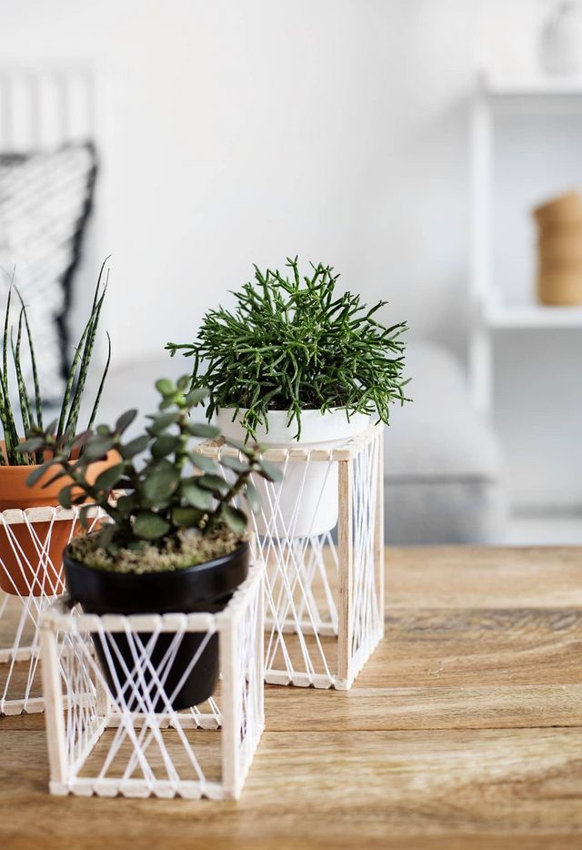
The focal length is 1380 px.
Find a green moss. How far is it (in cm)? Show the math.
Location: (157, 556)
Endpoints: (75, 560), (243, 541)
Size in the image = √((243 - 75)² + (560 - 541)²) = 169 px
Real size ≈ 10.2 cm
Distance = focal length · real size / size in the image = 1380 · 10.2 / 169 = 83.3 cm
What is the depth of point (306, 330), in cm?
98.5
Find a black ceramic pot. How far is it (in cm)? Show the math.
Location: (159, 602)
Endpoints: (70, 594), (217, 636)
Size in the image = √((217 - 70)² + (636 - 594)²) = 153 px
Real size ≈ 9.2 cm
Distance = focal length · real size / size in the image = 1380 · 9.2 / 153 = 83.0 cm
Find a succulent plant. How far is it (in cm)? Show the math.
Location: (154, 476)
Endpoints: (34, 470), (277, 480)
Size in the image = √((277 - 34)² + (480 - 470)²) = 243 px
Real size ≈ 14.8 cm
Distance = focal length · real size / size in the image = 1380 · 14.8 / 243 = 84.0 cm
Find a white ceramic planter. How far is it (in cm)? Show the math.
Location: (301, 479)
Endpoints: (299, 535), (303, 411)
Size in the image = √((303 - 299)² + (535 - 411)²) = 124 px
Real size ≈ 9.1 cm
Distance = focal length · real size / size in the image = 1380 · 9.1 / 124 = 101.3 cm
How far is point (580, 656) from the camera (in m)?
1.05
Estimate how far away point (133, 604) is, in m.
0.82
